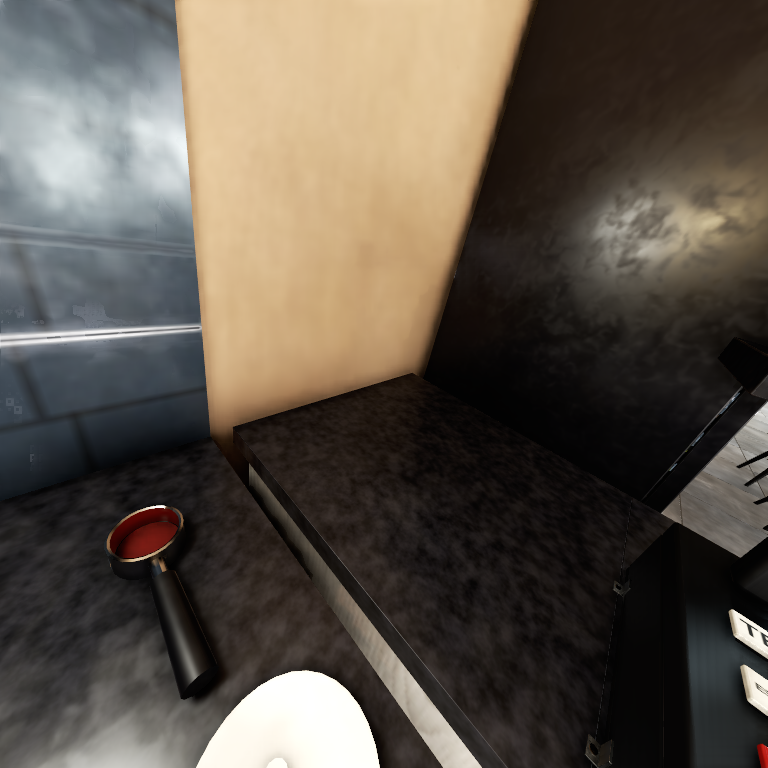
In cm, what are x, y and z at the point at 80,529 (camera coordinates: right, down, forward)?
(-35.2, 16.9, 33.8)

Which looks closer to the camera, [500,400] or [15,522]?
[15,522]

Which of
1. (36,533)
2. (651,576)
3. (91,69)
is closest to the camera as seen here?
(91,69)

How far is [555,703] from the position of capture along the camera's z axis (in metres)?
0.290

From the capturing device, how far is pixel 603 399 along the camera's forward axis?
25.05 inches

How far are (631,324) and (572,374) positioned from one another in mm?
143

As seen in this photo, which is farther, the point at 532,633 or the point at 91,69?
the point at 532,633

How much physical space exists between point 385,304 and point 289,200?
30.7cm

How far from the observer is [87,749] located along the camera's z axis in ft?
0.698

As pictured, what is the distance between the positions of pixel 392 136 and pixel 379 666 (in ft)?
2.706

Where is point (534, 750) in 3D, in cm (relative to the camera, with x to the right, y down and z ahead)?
(13.4, 32.5, 25.9)

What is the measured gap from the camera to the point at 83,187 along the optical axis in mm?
284

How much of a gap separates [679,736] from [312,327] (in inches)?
24.30

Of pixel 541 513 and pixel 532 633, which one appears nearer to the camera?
pixel 532 633

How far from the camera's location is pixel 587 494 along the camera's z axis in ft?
1.910

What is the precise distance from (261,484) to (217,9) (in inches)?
25.21

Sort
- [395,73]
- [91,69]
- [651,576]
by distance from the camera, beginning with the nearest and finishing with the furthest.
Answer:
[91,69]
[651,576]
[395,73]

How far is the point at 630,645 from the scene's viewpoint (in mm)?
321

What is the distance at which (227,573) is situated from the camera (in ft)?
1.082

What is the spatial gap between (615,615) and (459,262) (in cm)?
75.9

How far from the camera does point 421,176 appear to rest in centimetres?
59.1

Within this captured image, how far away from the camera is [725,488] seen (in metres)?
2.427

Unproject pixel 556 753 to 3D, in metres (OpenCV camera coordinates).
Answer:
(0.154, 0.329, 0.260)
